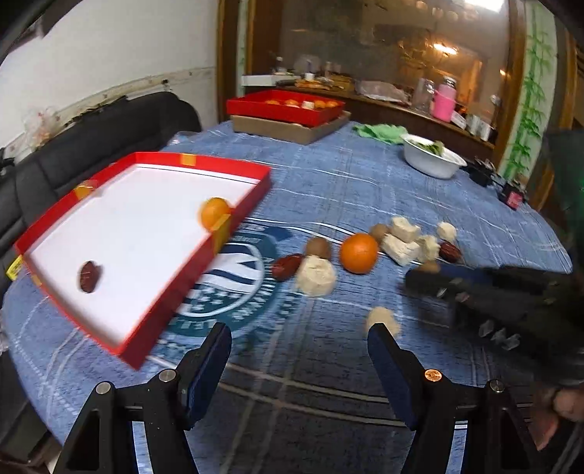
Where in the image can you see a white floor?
(158, 285)

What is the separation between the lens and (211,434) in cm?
9.0

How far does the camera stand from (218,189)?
28.9 cm

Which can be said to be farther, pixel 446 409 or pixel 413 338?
pixel 413 338

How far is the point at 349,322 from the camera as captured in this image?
0.516 feet

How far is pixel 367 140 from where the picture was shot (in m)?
0.536

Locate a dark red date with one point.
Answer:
(89,275)

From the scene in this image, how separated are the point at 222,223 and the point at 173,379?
148mm

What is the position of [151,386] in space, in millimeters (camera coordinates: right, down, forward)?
(-49, 49, 59)

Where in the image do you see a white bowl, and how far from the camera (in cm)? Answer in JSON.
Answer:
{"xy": [433, 161], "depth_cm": 37.5}

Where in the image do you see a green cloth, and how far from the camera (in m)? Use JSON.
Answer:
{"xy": [379, 131], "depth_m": 0.559}

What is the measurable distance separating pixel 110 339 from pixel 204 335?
0.076m

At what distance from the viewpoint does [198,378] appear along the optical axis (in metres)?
0.067

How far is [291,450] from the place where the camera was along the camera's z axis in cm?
8.8

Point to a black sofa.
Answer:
[99, 133]

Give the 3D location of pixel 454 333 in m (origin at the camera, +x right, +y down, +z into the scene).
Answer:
(0.132, 0.074, 0.149)

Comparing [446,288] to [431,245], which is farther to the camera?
[431,245]

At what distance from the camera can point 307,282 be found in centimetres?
17.1

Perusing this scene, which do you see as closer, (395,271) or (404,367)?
(404,367)

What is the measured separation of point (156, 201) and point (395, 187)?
1.099ft

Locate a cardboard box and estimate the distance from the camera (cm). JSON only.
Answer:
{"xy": [286, 106], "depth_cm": 46.1}

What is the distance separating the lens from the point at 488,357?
12.6cm

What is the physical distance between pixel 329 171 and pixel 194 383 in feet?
1.118
